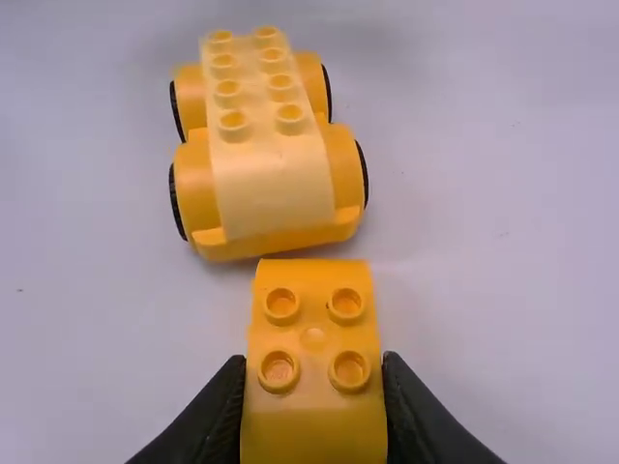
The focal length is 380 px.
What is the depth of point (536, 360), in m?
0.110
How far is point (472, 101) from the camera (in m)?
0.184
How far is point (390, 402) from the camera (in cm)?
7.8
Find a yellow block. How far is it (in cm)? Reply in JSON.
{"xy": [314, 401], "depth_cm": 8.2}
